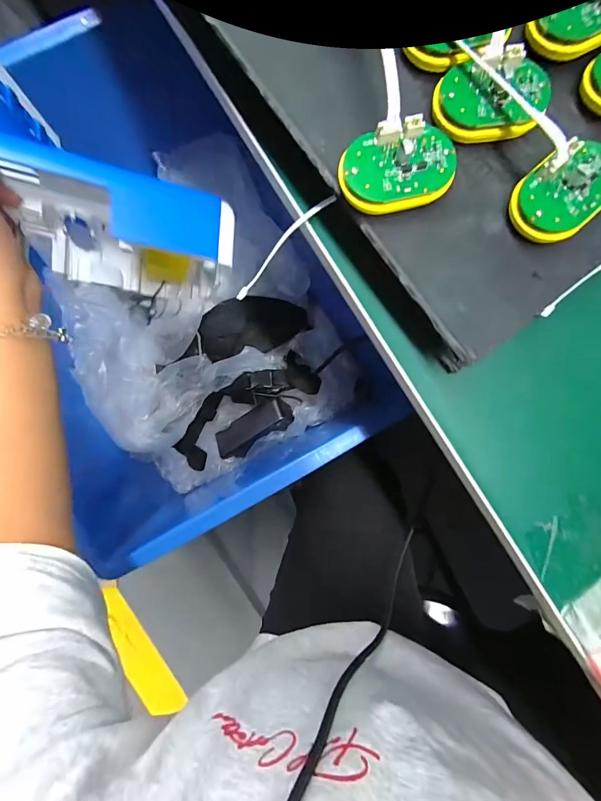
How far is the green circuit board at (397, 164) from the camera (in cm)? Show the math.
Edges: (337, 165), (457, 164)
Actual span: about 5.5 cm
Span in pixels = sqrt((457 - 337)^2 + (165 - 164)^2) = 120 px
Focal length: about 340 px
Depth = focal length * actual span / span in pixels = 340 * 5.5 / 120 = 15.6 cm
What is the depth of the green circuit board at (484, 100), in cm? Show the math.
Edges: (432, 95), (551, 95)
Actual span: about 5.7 cm
Span in pixels = 551 - 432 = 119 px
Depth = focal length * actual span / span in pixels = 340 * 5.7 / 119 = 16.3 cm
